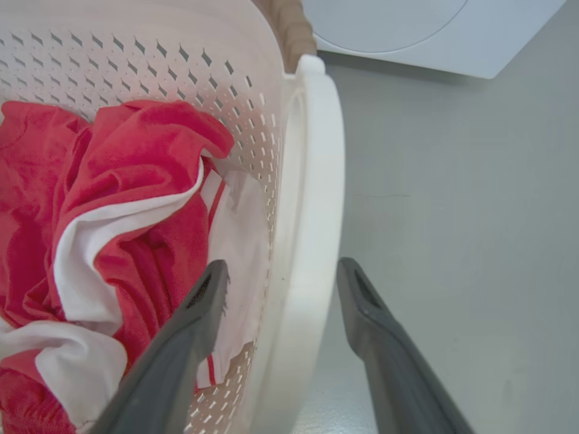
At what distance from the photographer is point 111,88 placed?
177mm

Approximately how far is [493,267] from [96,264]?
0.810 ft

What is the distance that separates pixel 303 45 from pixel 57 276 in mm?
126

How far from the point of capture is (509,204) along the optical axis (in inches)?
8.90

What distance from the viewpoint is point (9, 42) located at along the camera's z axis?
15.2 cm

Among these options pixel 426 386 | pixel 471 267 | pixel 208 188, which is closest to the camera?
pixel 426 386

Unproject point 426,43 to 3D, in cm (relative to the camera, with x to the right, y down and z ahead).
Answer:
(10.0, -12.6, 21.7)

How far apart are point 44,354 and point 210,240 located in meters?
0.089

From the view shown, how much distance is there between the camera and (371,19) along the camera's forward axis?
205mm

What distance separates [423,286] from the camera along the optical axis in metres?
0.216

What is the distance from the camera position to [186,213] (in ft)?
0.489

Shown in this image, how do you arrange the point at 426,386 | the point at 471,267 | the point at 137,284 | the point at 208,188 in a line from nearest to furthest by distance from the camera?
the point at 426,386 → the point at 137,284 → the point at 208,188 → the point at 471,267

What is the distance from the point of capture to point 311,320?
0.062 m

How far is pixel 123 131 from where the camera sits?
5.25 inches

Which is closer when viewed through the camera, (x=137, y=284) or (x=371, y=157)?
(x=137, y=284)

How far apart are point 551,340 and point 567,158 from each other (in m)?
0.139

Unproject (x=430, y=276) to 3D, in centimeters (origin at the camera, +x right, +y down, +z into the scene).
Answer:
(10.1, 4.3, 21.7)

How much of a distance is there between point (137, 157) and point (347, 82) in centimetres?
18.1

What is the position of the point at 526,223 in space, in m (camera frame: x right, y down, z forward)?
(0.175, 0.005, 0.223)

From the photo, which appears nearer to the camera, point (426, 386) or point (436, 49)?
point (426, 386)

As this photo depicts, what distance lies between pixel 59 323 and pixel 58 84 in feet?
0.489

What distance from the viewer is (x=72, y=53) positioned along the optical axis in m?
0.156

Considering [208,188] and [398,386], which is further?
[208,188]
